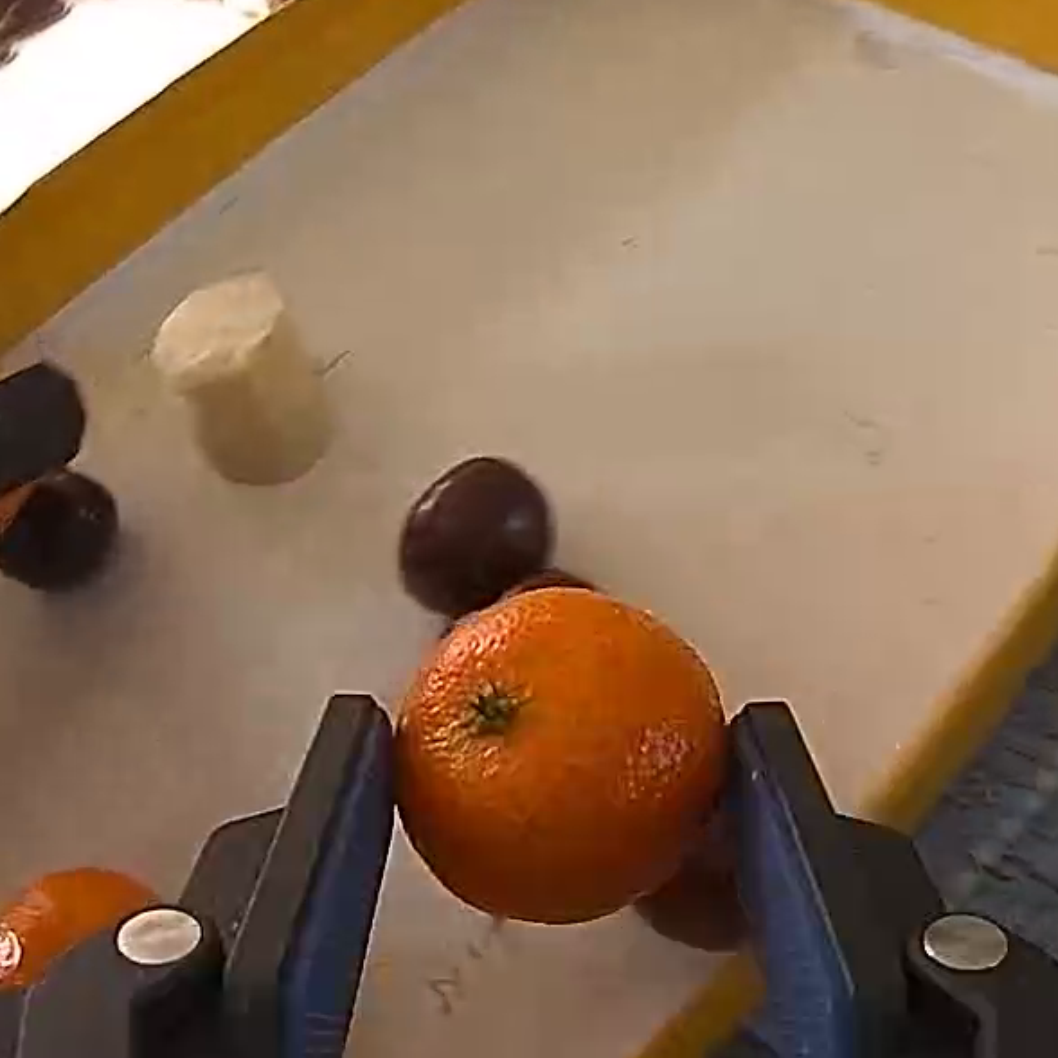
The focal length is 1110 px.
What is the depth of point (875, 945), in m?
0.075
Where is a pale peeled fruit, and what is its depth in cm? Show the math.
Position in the image: (243, 380)
Opposite edges: (195, 290), (295, 477)
Size in the image = √((295 - 195)² + (477 - 290)²) = 212 px
Real size ≈ 4.3 cm
Depth = focal length × real size / size in the image = 1110 × 4.3 / 212 = 22.5 cm
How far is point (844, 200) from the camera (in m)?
0.240
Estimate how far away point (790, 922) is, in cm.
8.4
